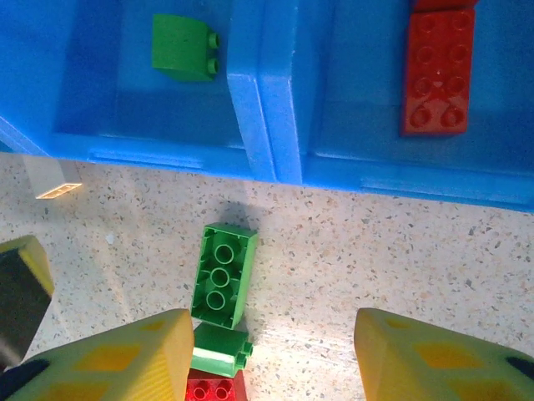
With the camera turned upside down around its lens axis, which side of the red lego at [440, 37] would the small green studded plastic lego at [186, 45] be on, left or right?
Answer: right
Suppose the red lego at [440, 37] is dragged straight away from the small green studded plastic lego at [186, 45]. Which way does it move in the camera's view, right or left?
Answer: right
